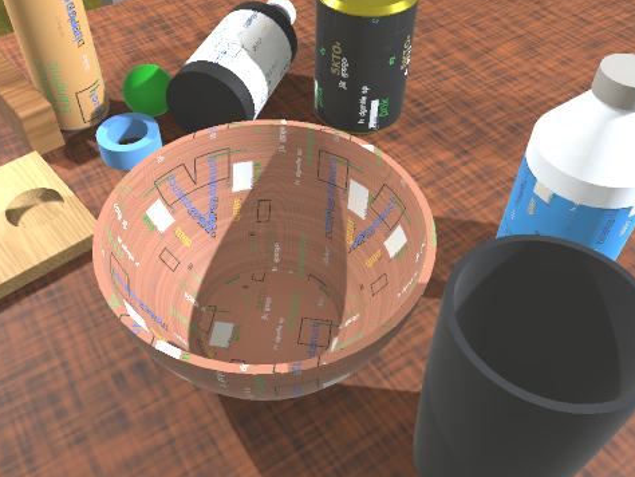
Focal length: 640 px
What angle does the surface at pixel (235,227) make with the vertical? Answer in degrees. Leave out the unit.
30
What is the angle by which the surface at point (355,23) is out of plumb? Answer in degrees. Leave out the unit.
0
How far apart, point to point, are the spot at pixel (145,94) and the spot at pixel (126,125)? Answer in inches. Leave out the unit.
1.1
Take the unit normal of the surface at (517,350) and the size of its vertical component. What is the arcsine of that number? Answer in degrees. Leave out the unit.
3
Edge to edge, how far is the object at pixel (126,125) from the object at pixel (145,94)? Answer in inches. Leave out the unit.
0.2
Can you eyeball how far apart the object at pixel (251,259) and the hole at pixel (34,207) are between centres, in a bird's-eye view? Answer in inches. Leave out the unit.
7.6
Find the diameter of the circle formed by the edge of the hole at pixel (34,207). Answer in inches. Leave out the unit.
1.6
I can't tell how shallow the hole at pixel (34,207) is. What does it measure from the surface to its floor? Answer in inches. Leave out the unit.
0.4
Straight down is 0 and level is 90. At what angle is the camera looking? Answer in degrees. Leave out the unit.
42
